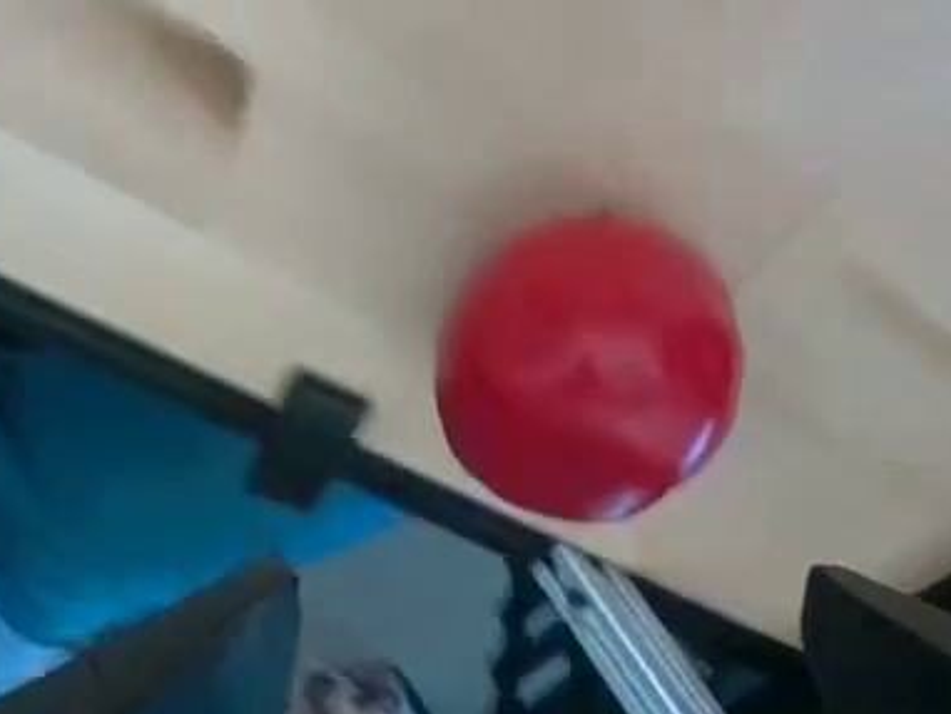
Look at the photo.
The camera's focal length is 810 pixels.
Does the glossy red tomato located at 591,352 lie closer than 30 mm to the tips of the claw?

no

